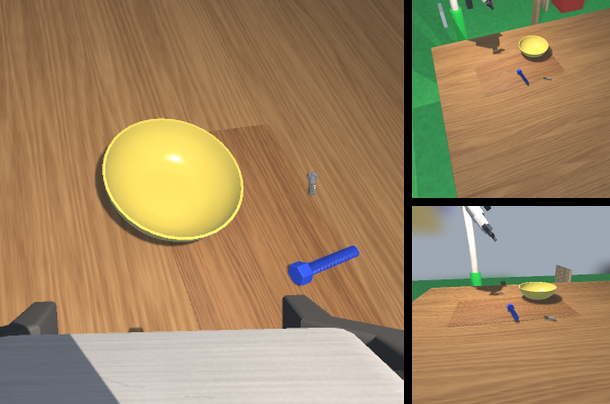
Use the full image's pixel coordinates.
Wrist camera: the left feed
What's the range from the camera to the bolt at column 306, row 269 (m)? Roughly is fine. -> The bolt at column 306, row 269 sits about 0.45 metres away.
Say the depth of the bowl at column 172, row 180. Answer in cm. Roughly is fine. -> It's 48 centimetres away.
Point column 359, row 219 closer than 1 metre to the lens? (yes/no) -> Yes
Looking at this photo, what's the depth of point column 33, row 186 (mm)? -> Around 419 millimetres.
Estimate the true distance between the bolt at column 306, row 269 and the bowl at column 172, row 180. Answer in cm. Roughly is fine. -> 20 centimetres
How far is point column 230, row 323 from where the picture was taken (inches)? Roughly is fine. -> That's 16 inches.
